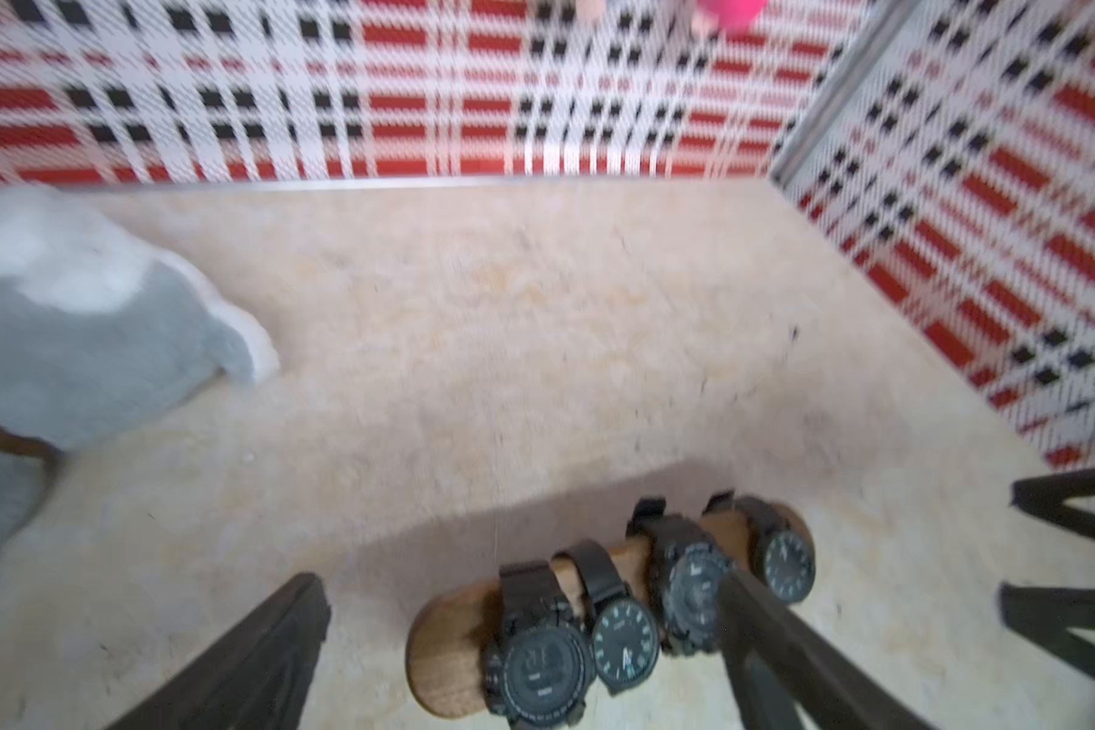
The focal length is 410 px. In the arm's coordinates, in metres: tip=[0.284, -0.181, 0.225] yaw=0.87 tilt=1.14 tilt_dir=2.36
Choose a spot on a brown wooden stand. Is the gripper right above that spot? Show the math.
Brown wooden stand: at (456, 625)
Where the gripper would land: (467, 648)
Gap right in the picture ≈ -0.006 m
Gap up in the picture ≈ 0.009 m
Picture right, in the arm's axes = (cos(yaw), sin(yaw)) = (cos(0.87), sin(0.87)) = (0.645, 0.764)
Picture up, in the arm's axes = (-sin(yaw), cos(yaw)) = (-0.764, 0.645)
Move = gap right × picture right + gap up × picture up = -0.006 × (0.645, 0.764) + 0.009 × (-0.764, 0.645) = (-0.011, 0.001) m
Goal = tip + move = (0.284, -0.181) + (-0.011, 0.001) = (0.273, -0.180) m
Distance to move = √((-0.011)² + 0.001²) = 0.011 m
Lined up (within 0.02 m)? 0.011 < 0.02, so yes
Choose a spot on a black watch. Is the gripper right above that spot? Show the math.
Black watch: at (537, 662)
Where the gripper would land: (467, 648)
Gap right in the picture ≈ 0.031 m
Gap up in the picture ≈ -0.005 m
Picture right, in the arm's axes = (cos(yaw), sin(yaw)) = (cos(0.87), sin(0.87)) = (0.645, 0.764)
Picture up, in the arm's axes = (-sin(yaw), cos(yaw)) = (-0.764, 0.645)
Move = gap right × picture right + gap up × picture up = 0.031 × (0.645, 0.764) + (-0.005) × (-0.764, 0.645) = (0.024, 0.020) m
Goal = tip + move = (0.284, -0.181) + (0.024, 0.020) = (0.308, -0.161) m
Distance to move = √(0.024² + 0.020²) = 0.031 m
Lined up (within 0.02 m)? 0.031 ≥ 0.02, so no
